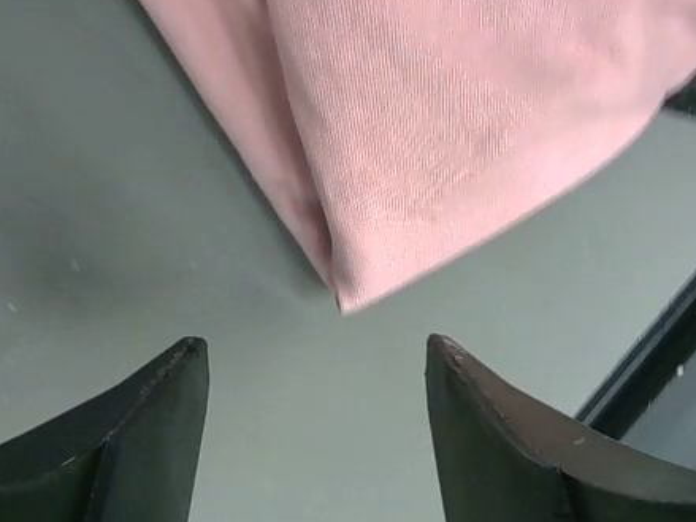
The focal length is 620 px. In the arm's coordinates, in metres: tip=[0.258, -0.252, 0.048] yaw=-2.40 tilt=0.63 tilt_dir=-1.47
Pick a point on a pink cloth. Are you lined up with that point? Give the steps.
Pink cloth: at (417, 64)
Where the gripper would land if lowered straight down: (265, 295)
Offset right in the picture ≈ 0.025 m
Offset up in the picture ≈ 0.065 m
Picture right, in the arm's axes = (cos(yaw), sin(yaw)) = (cos(-2.40), sin(-2.40)) = (-0.737, -0.675)
Picture up, in the arm's axes = (-sin(yaw), cos(yaw)) = (0.675, -0.737)
Move = offset right × picture right + offset up × picture up = 0.025 × (-0.737, -0.675) + 0.065 × (0.675, -0.737) = (0.025, -0.065) m
New position = tip + move = (0.258, -0.252) + (0.025, -0.065) = (0.283, -0.317) m
Distance to move = √(0.025² + (-0.065)²) = 0.070 m
Lined up (within 0.02 m)? 0.070 ≥ 0.02, so no
